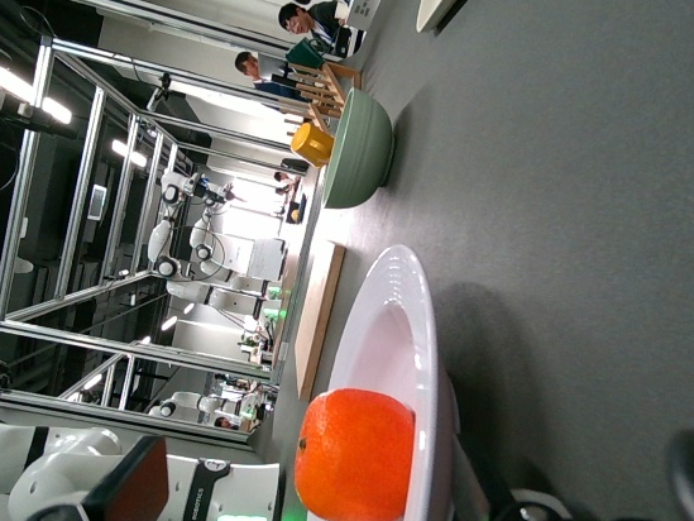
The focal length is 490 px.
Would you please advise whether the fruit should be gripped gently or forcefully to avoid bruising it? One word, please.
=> Gently
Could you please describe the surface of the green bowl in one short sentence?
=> The green bowl has fine horizontal ridges around its outside.
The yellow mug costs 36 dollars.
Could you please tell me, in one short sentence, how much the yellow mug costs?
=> The yellow mug costs 36 dollars.
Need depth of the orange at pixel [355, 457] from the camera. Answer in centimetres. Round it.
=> 23 cm.
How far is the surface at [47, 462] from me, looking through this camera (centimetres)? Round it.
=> 71 cm.
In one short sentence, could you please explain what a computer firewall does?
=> A firewall monitors network traffic and blocks connections that its rules do not allow.
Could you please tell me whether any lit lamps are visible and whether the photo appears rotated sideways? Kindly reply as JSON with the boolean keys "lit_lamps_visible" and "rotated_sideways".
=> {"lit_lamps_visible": true, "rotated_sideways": true}
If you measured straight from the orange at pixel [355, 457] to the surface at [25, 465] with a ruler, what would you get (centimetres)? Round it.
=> 77 cm.
